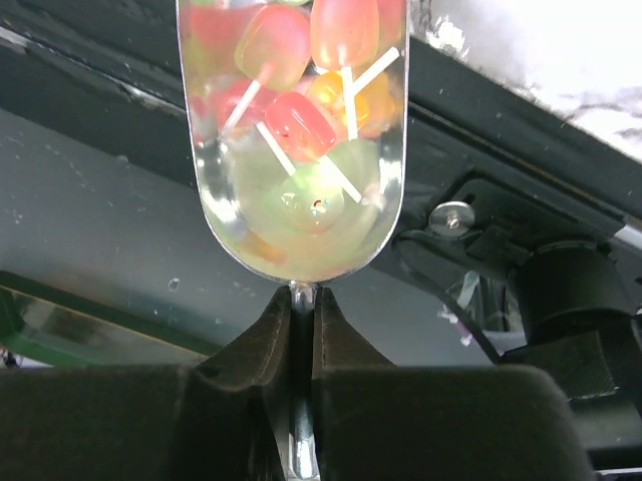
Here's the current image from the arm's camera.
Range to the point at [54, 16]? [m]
Maybe 0.221 meters.
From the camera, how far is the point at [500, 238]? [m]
About 0.273 meters.
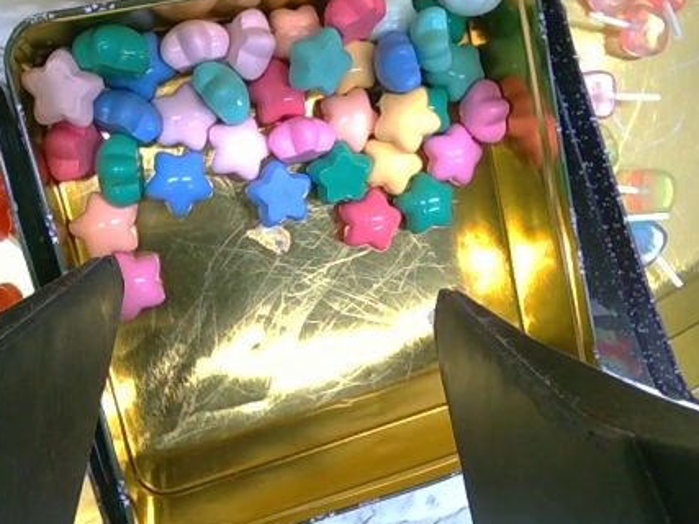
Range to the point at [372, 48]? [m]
Maybe 0.237 meters.
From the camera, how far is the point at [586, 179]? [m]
About 0.239 meters.
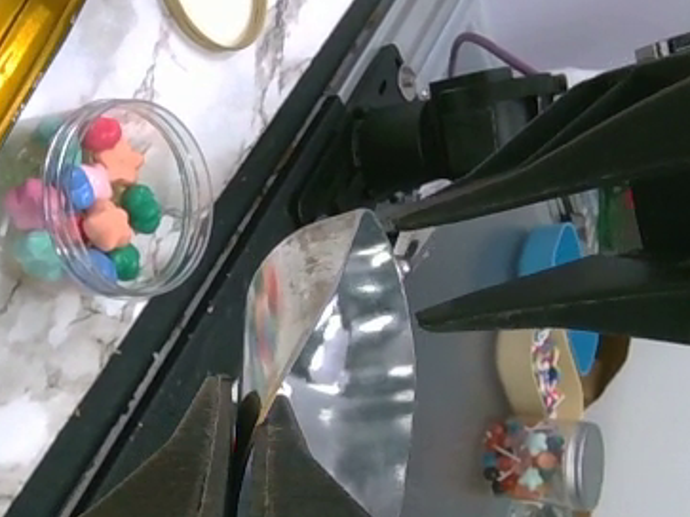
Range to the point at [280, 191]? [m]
Maybe 0.491 meters.
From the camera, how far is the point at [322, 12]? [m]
About 0.539 meters.
